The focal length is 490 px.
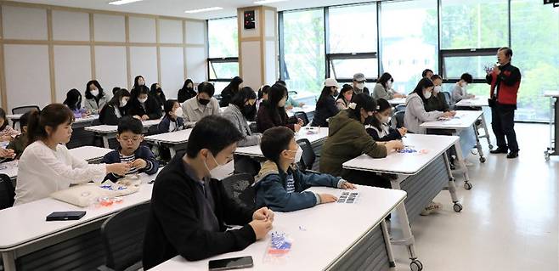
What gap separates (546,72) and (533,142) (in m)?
2.38

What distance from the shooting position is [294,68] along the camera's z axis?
1280cm

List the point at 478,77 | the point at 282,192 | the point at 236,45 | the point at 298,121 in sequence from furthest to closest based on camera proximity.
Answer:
the point at 236,45 → the point at 478,77 → the point at 298,121 → the point at 282,192

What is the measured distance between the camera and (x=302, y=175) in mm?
3115

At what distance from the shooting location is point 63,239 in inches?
102

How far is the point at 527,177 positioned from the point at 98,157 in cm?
499

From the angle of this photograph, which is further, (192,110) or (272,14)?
(272,14)

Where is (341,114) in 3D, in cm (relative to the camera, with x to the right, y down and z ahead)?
(53, -18, 414)

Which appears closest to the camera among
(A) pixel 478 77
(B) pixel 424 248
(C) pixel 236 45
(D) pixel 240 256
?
(D) pixel 240 256

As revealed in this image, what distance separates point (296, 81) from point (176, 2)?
3873mm

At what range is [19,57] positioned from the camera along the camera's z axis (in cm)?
1002

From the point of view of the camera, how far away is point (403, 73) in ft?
37.3

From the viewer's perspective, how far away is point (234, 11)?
12391mm

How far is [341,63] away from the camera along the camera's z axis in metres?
12.0

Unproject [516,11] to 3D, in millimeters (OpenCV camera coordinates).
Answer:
(4879, -2549, 10031)

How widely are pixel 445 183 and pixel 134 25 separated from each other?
9.64 m

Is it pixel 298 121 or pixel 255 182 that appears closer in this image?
pixel 255 182

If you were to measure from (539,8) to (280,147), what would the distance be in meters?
9.24

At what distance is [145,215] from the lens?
8.26ft

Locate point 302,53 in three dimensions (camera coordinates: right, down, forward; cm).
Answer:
(58, -213, 1262)

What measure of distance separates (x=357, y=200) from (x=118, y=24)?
10.5 metres

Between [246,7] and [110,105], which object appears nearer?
[110,105]

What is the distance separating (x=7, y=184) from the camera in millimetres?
3264
